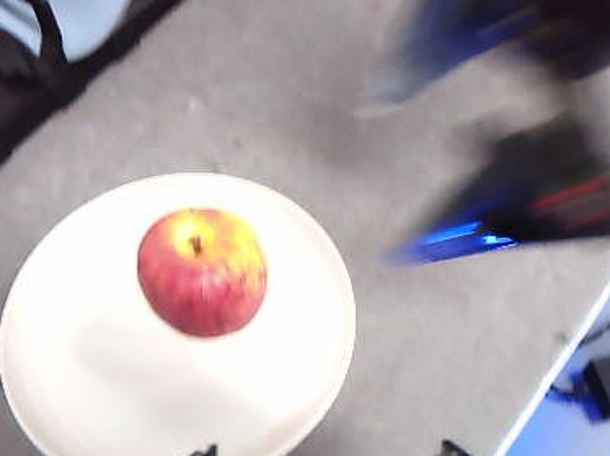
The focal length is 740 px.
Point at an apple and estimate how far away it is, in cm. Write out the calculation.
Pixel: (201, 256)
Edges: (137, 272), (266, 272)
Size in pixels = 266 - 137 = 129 px
True size ≈ 6.6 cm
Distance from the camera = focal length * true size / size in pixels = 740 * 6.6 / 129 = 37.9 cm
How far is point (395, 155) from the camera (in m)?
0.501
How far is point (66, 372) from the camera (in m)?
0.425
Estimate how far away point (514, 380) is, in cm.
43.1
